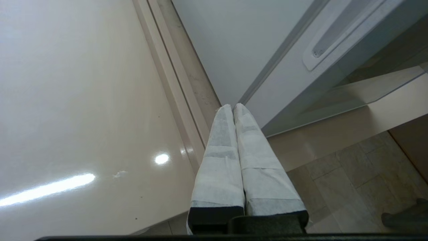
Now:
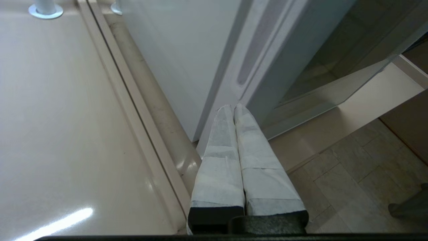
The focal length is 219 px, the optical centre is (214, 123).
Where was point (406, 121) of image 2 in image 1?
[413, 135]
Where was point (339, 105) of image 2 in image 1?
[369, 105]
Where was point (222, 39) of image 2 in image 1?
[311, 1]
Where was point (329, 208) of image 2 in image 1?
[325, 208]
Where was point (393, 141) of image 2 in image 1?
[396, 152]
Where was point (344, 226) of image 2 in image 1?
[337, 227]
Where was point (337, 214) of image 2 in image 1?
[331, 215]
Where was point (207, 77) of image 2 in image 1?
[275, 44]
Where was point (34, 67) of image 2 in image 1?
[73, 16]
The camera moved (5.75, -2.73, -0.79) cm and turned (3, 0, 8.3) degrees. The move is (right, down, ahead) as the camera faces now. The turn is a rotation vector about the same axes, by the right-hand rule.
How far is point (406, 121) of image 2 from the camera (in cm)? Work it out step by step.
Same point in image 1: (413, 135)
Lens distortion: small
Corrected for the turn = (413, 135) rotated by (-3, 0, -8.3) degrees = (414, 118)
Shift in x = 414 − 406 = 8 px, too small to triangulate
Depth by eye ≈ 181.7 cm
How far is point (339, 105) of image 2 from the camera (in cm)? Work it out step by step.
Same point in image 1: (369, 105)
Lens distortion: small
Corrected for the turn = (369, 105) rotated by (-3, 0, -8.3) degrees = (365, 94)
Shift in x = 365 − 339 = 26 px
Pixels from centre = 365 − 214 = 151 px
Depth = (focal length × move right − pixels from centre × move ahead) / shift = (219 × 5.75 − 151 × (-0.79)) / 26 = (1259.25 − (-119.29)) / 26 = 1378.54 / 26 = 53.0 cm
